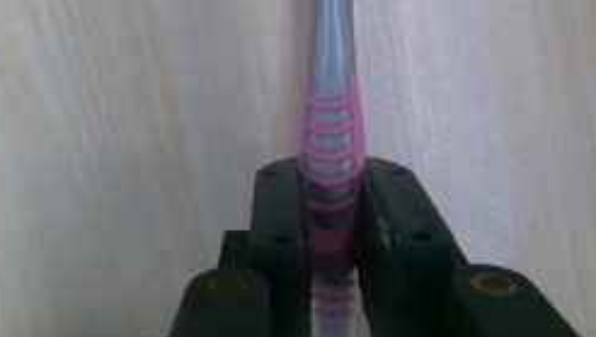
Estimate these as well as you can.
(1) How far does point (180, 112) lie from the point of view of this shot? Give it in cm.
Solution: 12
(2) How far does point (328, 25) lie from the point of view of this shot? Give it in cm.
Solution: 9
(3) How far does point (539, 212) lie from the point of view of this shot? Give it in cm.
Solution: 12
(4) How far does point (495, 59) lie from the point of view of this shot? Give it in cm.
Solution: 12
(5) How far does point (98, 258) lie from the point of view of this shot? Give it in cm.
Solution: 12
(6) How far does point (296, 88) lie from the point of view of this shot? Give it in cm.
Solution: 12
